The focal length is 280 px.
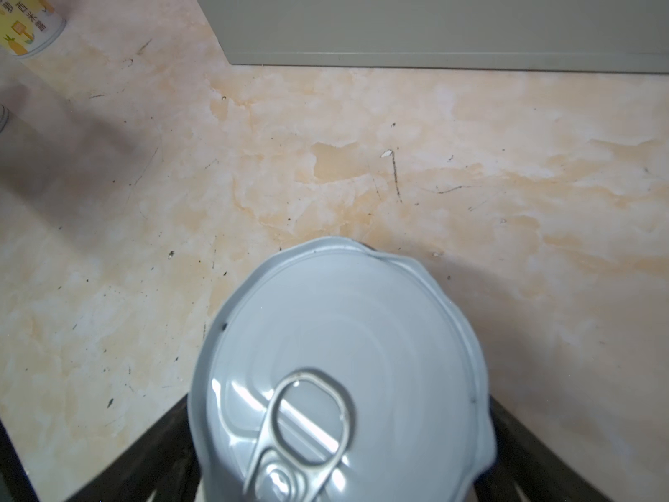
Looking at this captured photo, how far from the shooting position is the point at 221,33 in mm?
208

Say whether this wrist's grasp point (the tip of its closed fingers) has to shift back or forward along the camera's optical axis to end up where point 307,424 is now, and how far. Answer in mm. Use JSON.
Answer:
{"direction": "back", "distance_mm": 27}

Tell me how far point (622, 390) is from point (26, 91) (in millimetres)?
524

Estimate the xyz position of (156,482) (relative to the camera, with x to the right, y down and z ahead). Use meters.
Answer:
(-0.044, 0.053, 0.071)

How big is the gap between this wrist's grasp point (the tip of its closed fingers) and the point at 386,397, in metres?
0.034

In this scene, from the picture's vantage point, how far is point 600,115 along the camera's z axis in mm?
146

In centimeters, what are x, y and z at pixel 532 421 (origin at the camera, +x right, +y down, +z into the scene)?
(7.5, 6.0, 11.0)

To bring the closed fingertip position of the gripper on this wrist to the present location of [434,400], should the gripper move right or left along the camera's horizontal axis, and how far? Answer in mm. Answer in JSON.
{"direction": "right", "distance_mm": 24}

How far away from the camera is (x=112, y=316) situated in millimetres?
168

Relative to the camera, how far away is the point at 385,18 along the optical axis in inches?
6.42

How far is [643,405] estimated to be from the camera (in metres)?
0.105

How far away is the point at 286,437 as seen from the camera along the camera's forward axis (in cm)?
6.9

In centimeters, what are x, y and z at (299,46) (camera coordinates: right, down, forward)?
(-2.5, -13.9, 19.7)

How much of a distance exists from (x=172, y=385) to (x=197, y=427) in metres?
0.089

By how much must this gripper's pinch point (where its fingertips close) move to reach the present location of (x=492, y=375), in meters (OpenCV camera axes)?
(0.066, 0.001, 0.021)

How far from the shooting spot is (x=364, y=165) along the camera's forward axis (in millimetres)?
167

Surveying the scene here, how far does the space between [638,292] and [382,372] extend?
4.81 inches

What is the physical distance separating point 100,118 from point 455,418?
1.091 feet

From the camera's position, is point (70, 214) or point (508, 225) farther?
point (70, 214)

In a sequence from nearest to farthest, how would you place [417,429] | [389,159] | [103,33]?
[417,429] < [389,159] < [103,33]

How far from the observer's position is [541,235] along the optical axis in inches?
5.19

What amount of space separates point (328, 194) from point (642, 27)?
17.1 cm

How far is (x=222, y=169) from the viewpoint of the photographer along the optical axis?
19.1 cm

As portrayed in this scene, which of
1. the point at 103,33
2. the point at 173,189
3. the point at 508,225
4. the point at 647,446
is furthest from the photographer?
the point at 103,33

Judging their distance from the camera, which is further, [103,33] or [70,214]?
[103,33]

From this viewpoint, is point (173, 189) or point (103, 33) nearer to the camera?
point (173, 189)

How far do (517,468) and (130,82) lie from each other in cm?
36.0
